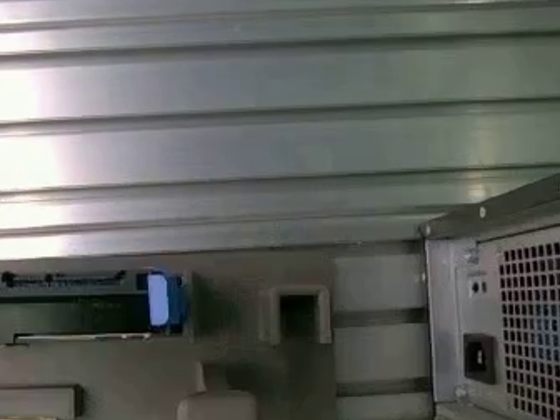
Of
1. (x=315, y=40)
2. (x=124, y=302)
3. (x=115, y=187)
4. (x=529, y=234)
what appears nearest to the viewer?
(x=124, y=302)

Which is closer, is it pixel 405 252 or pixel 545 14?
pixel 405 252

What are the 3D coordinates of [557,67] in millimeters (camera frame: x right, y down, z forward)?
(161, -82, 413)

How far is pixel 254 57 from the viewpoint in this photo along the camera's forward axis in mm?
392

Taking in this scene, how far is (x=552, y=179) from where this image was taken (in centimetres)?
24.6

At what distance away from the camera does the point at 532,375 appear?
290mm

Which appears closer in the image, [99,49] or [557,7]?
[99,49]

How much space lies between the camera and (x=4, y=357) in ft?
1.121

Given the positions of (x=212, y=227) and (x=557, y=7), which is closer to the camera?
(x=212, y=227)

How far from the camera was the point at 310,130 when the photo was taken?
0.389m

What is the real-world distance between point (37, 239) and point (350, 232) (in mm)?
178

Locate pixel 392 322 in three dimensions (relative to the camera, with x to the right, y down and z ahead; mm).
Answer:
(64, 65, 380)

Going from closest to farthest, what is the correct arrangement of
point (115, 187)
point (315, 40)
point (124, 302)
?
point (124, 302), point (115, 187), point (315, 40)

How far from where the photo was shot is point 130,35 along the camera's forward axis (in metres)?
0.385

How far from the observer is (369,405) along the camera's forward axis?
370 millimetres

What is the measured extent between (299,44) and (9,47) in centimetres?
16.7

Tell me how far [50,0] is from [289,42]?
0.139m

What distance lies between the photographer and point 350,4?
15.86 inches

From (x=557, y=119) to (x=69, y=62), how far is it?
0.285 m

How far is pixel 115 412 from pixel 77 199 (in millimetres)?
122

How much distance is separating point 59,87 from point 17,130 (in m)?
0.034

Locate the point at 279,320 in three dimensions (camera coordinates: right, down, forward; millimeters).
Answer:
(-1, 56, 328)

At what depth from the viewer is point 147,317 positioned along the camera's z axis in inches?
8.29
